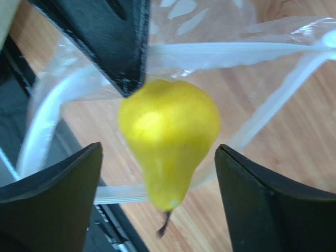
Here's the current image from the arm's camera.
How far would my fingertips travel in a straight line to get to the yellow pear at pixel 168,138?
10 mm
